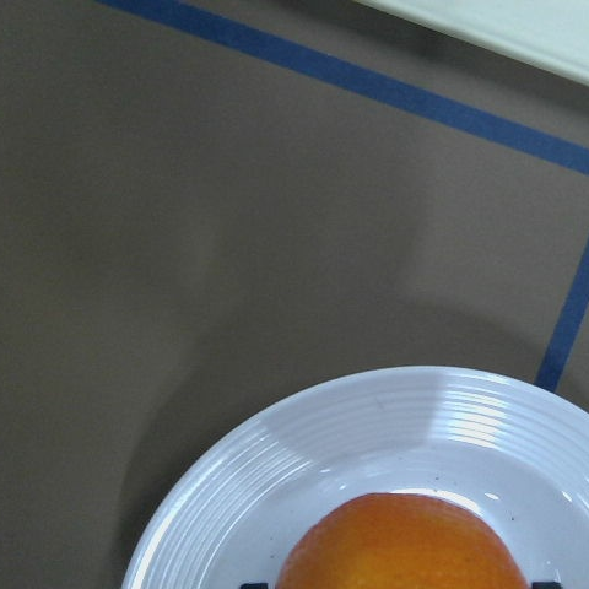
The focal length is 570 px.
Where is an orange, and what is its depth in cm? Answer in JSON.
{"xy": [385, 540], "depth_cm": 14.4}
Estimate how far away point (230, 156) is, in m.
0.22
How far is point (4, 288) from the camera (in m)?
0.22
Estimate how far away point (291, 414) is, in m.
0.19
